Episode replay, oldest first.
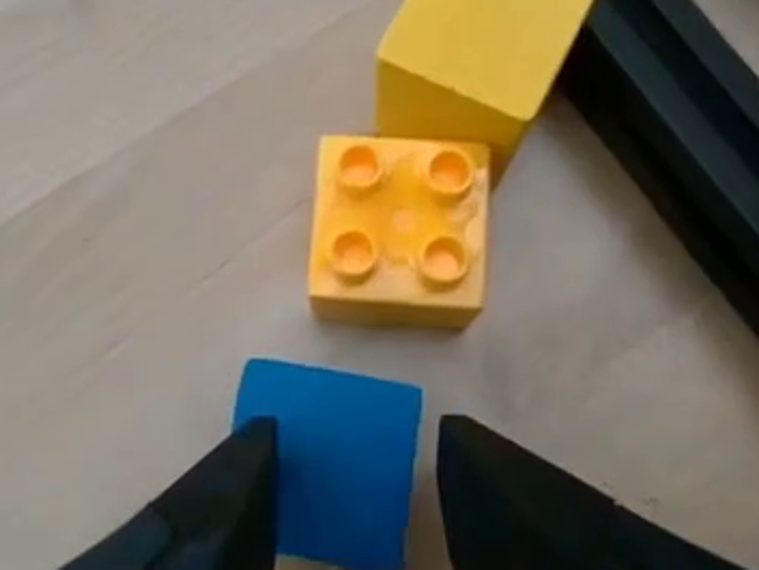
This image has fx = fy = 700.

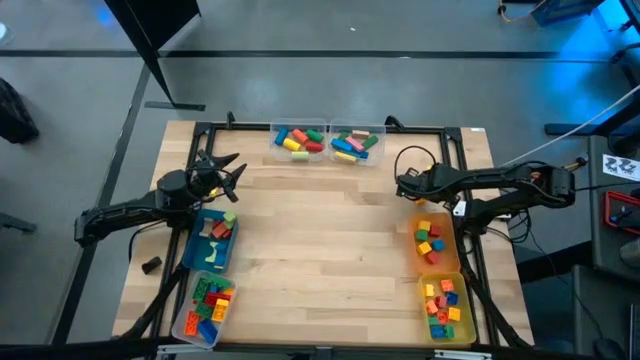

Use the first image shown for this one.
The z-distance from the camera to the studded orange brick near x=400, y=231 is 129 millimetres.
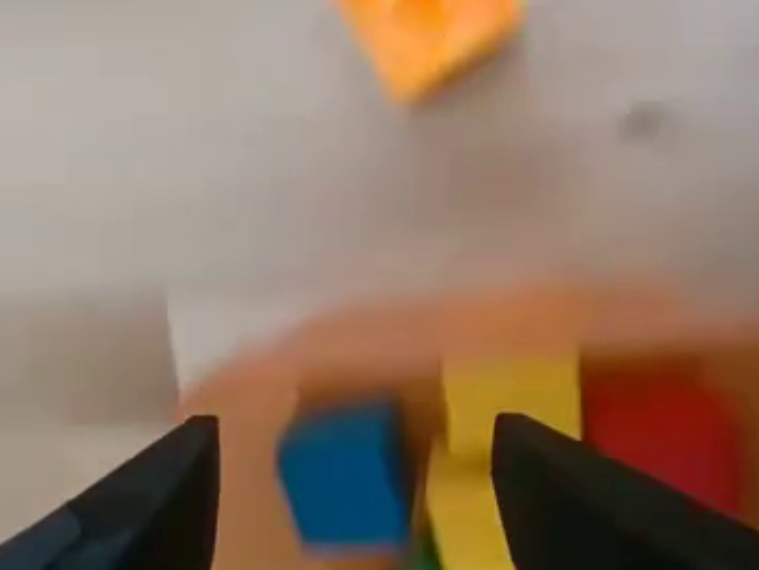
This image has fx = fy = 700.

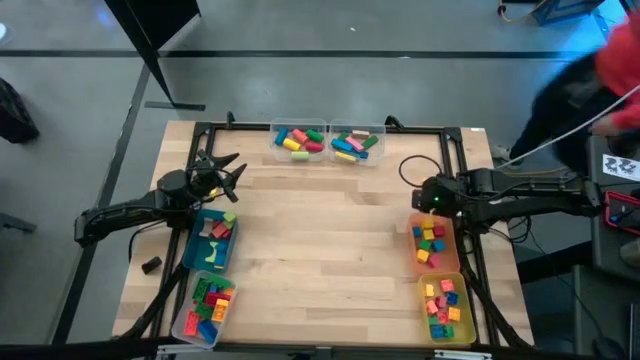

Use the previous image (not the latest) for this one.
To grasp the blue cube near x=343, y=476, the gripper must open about 33 millimetres.
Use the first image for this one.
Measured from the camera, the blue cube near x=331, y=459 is 111 millimetres away.
